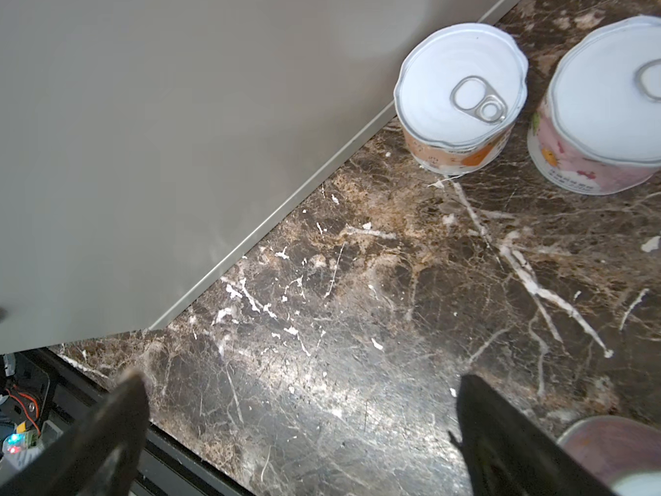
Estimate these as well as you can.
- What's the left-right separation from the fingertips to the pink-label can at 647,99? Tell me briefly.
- Estimate: 17.4 cm to the right.
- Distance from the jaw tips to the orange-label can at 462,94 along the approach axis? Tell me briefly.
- 14.4 cm or so.
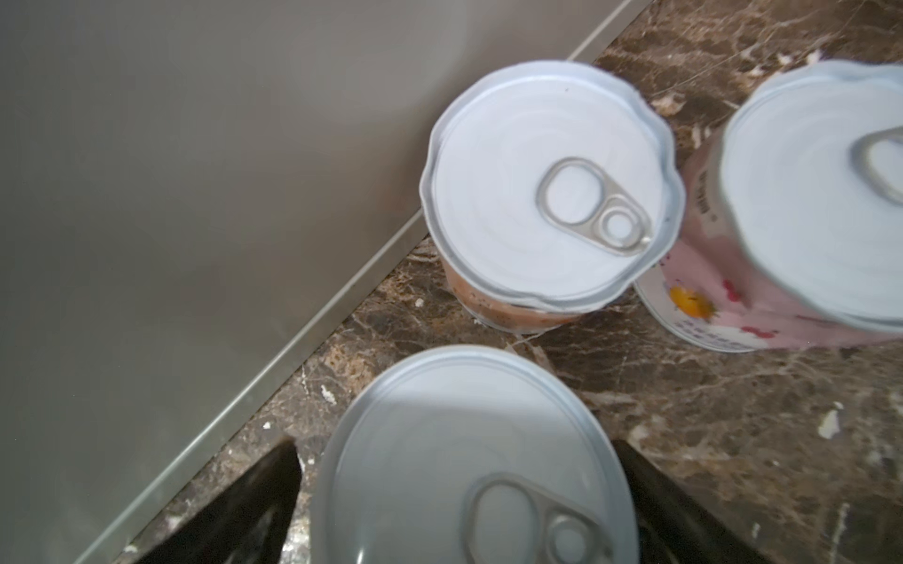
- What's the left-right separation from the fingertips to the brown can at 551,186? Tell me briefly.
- Estimate: 3.1 cm to the right.
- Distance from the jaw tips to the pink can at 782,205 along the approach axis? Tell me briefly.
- 2.3 cm or so.
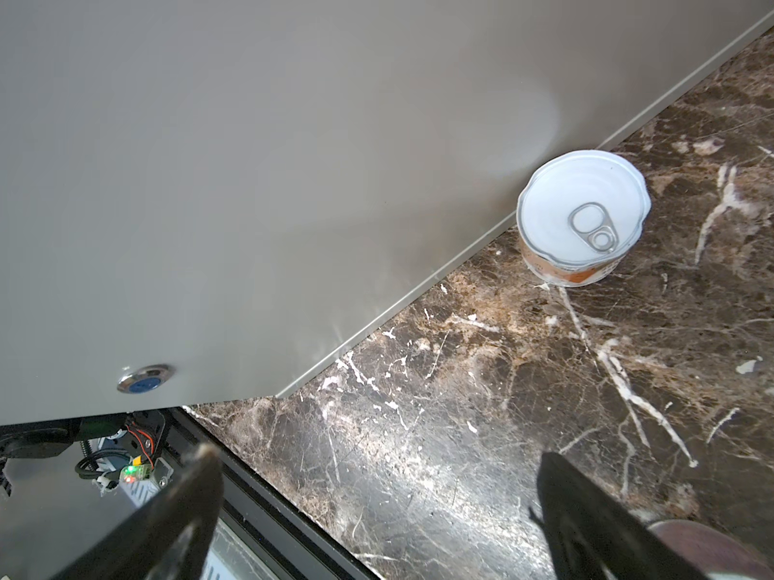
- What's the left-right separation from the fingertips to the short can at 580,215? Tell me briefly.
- Estimate: 13.4 cm to the right.
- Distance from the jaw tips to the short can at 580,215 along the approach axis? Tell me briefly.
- 14.5 cm or so.
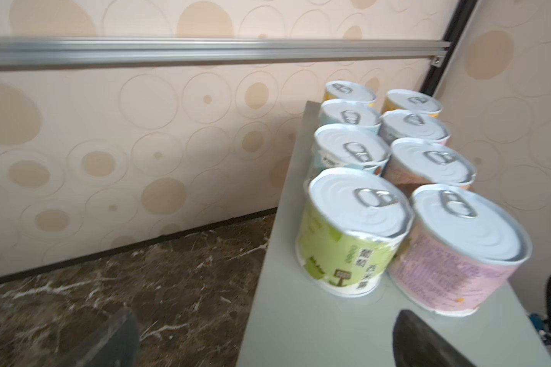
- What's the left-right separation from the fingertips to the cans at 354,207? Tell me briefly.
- Estimate: 6.6 cm to the right.
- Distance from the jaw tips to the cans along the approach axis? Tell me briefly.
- 9.5 cm or so.
